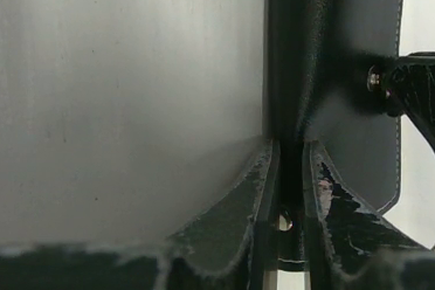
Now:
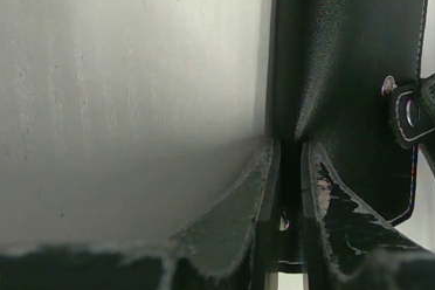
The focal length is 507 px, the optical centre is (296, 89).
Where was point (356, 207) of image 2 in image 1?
on the gripper
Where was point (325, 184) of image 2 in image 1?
on the gripper
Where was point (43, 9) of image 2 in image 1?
out of view
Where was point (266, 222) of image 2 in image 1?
on the gripper
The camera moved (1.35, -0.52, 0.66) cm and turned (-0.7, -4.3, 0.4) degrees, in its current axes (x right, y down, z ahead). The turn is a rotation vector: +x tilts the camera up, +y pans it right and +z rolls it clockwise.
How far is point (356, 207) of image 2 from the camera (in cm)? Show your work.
In image 1: it moves with the camera, so can't triangulate
Depth by eye: about 9.4 cm
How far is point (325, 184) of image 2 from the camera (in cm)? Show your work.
In image 1: it moves with the camera, so can't triangulate
Depth by eye: about 10.7 cm
